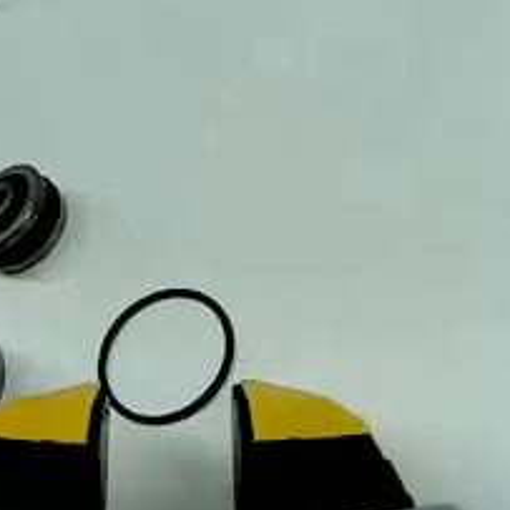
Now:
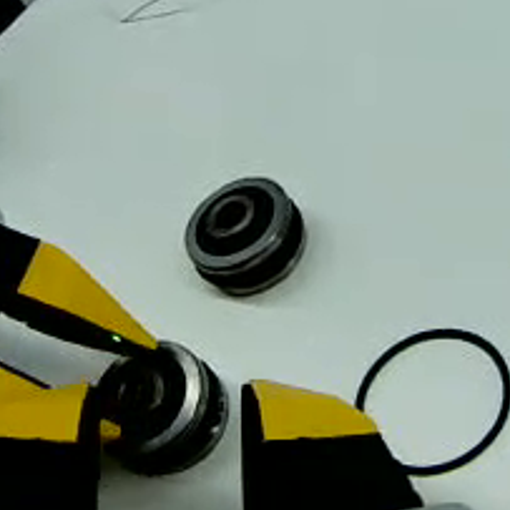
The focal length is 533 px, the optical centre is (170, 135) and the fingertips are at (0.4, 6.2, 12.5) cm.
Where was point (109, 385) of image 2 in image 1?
out of view
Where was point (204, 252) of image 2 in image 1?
out of view
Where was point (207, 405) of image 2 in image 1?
out of view
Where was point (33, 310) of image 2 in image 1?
out of view
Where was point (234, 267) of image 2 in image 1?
out of view
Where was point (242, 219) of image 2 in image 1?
[3, 203]
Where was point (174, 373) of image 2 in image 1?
out of view
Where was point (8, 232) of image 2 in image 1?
out of view
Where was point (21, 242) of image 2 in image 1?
out of view
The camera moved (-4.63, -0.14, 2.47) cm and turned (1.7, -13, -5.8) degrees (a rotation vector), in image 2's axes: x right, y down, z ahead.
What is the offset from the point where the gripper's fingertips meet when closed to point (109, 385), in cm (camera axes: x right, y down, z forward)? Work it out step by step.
In image 1: out of view, so can't triangulate
Depth ≈ 15.8 cm
Right of the camera ≈ -2.0 cm
Down from the camera ≈ 8.1 cm
From the fingertips = (right, down, depth) - fingertips = (-2.0, 8.1, 15.8) - (0.4, 6.2, 12.5) = (-2.4, 1.9, 3.3) cm
Between the fingers? no
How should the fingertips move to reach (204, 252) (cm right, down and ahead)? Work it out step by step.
In image 1: out of view, so can't triangulate
Depth ≈ 18.5 cm
Right of the camera = (x - centre x) · depth / focal length = (204 - 170) · 18.5 / 533 = 1.2 cm
Down from the camera = (y - centre y) · depth / focal length = (252 - 135) · 18.5 / 533 = 4.1 cm
From the fingertips = (right, down, depth) - fingertips = (1.2, 4.1, 18.5) - (0.4, 6.2, 12.5) = (0.8, -2.1, 6.0) cm
Between the fingers? no
